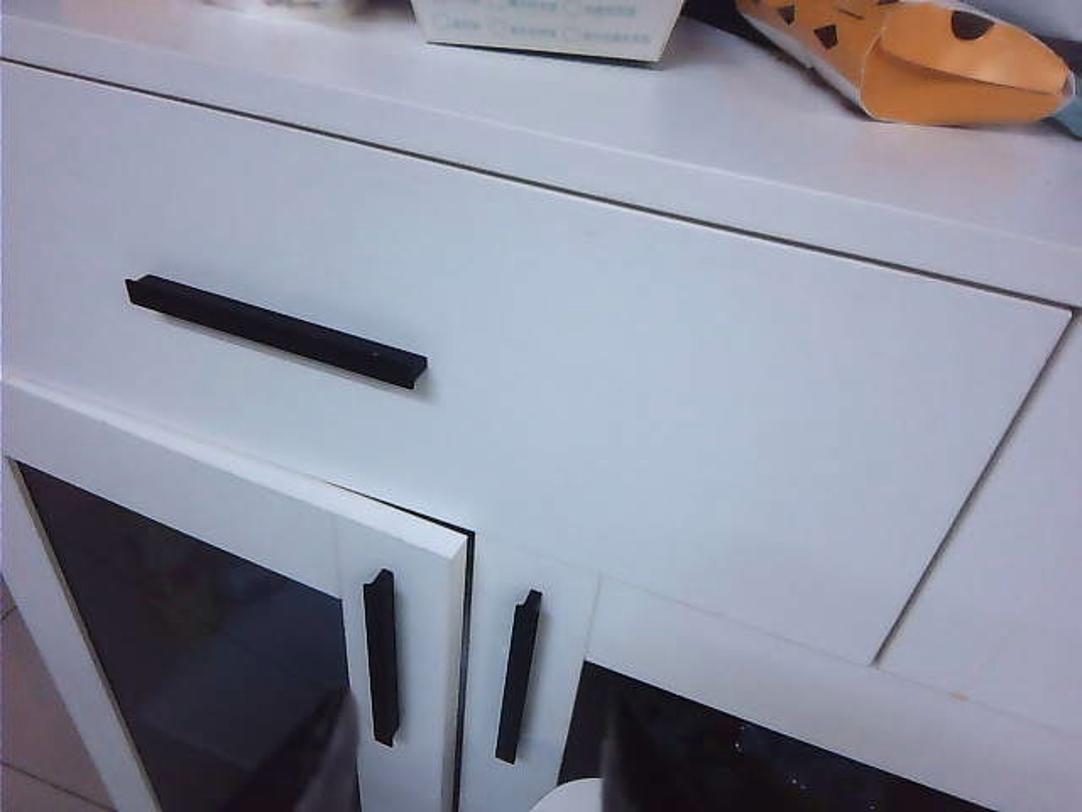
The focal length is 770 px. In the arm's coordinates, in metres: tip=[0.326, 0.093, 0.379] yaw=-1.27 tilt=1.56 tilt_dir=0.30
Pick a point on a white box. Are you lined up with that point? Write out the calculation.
White box: at (541, 26)
Going straight down, the gripper lands at: (478, 718)
Offset right in the picture ~ -0.003 m
Offset up in the picture ~ 0.311 m
Picture right, in the arm's axes = (cos(yaw), sin(yaw)) = (cos(-1.27), sin(-1.27)) = (0.296, -0.955)
Picture up, in the arm's axes = (-sin(yaw), cos(yaw)) = (0.955, 0.296)
Move = offset right * picture right + offset up * picture up = -0.003 * (0.296, -0.955) + 0.311 * (0.955, 0.296) = (0.296, 0.095) m
Goal = tip + move = (0.326, 0.093) + (0.296, 0.095) = (0.622, 0.188) m
Distance to move = sqrt(0.296**2 + 0.095**2) = 0.311 m
Lined up (within 0.02 m)? 0.311 >= 0.02, so no
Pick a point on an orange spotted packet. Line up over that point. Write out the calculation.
Orange spotted packet: at (913, 61)
Going straight down, the gripper lands at: (478, 718)
Offset right in the picture ~ 0.142 m
Offset up in the picture ~ 0.266 m
Picture right, in the arm's axes = (cos(yaw), sin(yaw)) = (cos(-1.27), sin(-1.27)) = (0.296, -0.955)
Picture up, in the arm's axes = (-sin(yaw), cos(yaw)) = (0.955, 0.296)
Move = offset right * picture right + offset up * picture up = 0.142 * (0.296, -0.955) + 0.266 * (0.955, 0.296) = (0.296, -0.057) m
Goal = tip + move = (0.326, 0.093) + (0.296, -0.057) = (0.622, 0.036) m
Distance to move = sqrt(0.296**2 + (-0.057)**2) = 0.301 m
Lined up before the move (within 0.02 m)? 0.301 >= 0.02, so no
